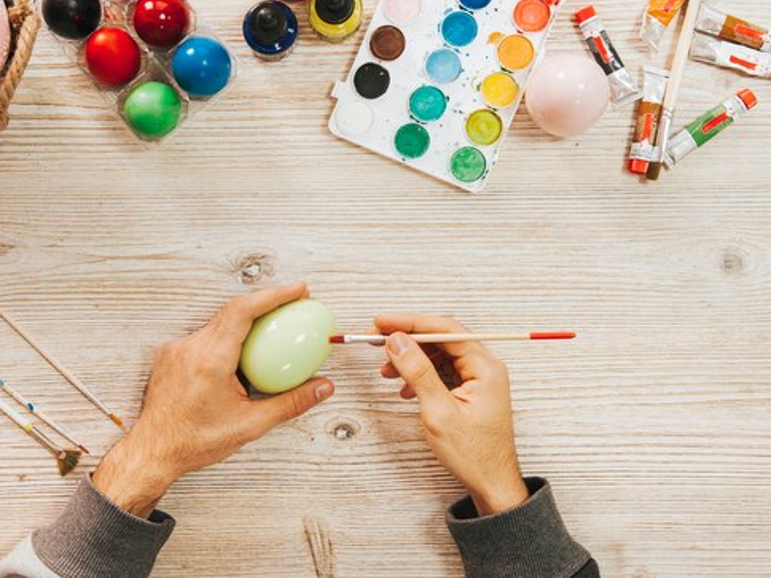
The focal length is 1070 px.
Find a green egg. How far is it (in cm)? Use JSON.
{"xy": [287, 346], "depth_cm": 74.9}
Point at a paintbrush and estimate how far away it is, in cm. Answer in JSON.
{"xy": [454, 338], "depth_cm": 76.4}
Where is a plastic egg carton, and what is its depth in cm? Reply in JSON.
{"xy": [147, 51], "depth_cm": 78.2}
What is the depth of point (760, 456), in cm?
83.2
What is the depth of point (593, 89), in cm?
77.4
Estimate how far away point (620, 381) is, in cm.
82.9
